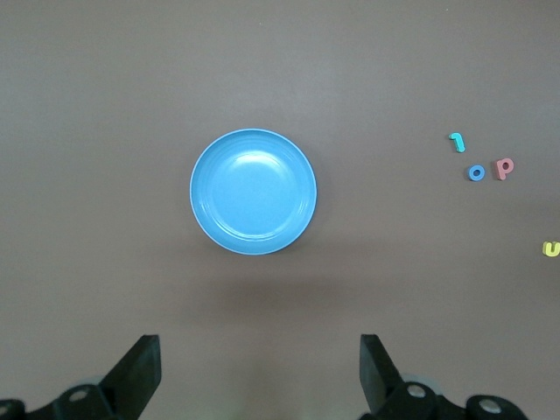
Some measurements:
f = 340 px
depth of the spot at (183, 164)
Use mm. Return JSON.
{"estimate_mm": 546}
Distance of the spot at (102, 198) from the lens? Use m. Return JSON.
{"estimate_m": 0.556}
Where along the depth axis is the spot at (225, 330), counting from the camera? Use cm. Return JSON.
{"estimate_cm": 58.9}
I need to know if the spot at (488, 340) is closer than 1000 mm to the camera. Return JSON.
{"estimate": true}
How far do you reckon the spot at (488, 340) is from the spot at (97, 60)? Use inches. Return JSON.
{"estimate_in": 31.4}
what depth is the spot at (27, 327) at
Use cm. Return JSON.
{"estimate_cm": 59.1}
